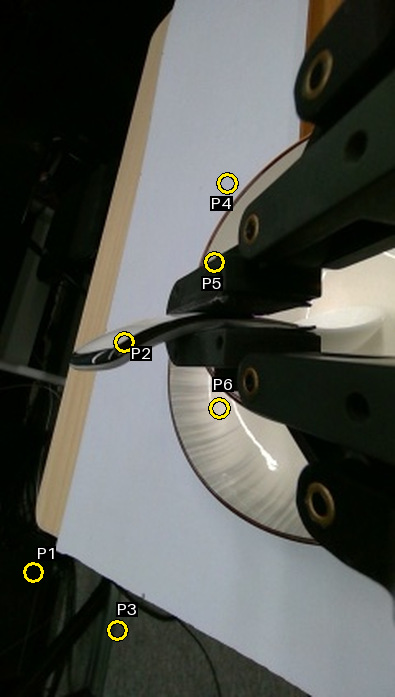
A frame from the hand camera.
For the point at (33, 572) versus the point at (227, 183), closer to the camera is the point at (227, 183).
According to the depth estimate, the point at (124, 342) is 89 millimetres from the camera.
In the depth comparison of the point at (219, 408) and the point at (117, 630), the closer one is the point at (219, 408).
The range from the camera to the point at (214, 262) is 86 millimetres.
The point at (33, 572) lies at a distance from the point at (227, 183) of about 1376 millimetres.
